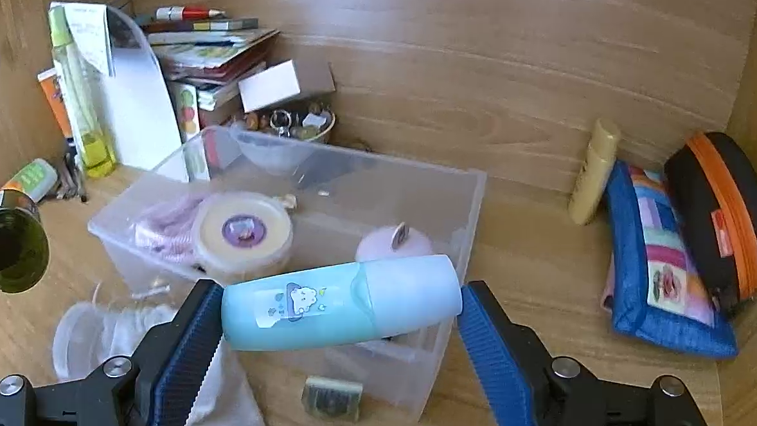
The true width of the light blue bottle near 339,307 is 2.3 centimetres.
From the camera's viewpoint, the closer of the light blue bottle near 339,307 and the blue pencil case near 660,268 is the light blue bottle.
In the real scene, the round cream case near 241,237 and the light blue bottle near 339,307 are separated by 15.6 centimetres, point to point.
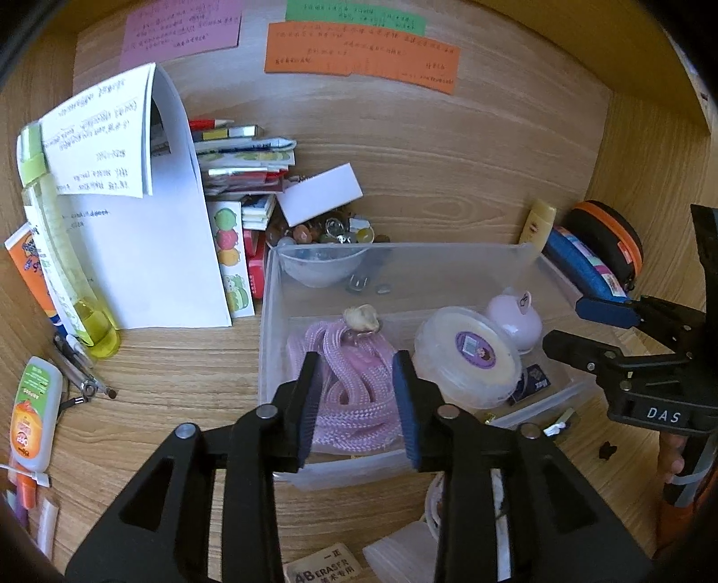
The true width of the shell near 361,317 is 2.3 centimetres.
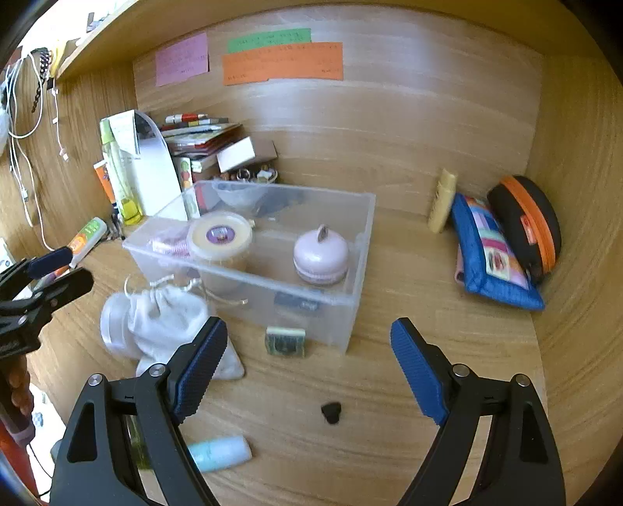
The true width of the pink macaron-shaped case near 320,255 is 6.0 centimetres.
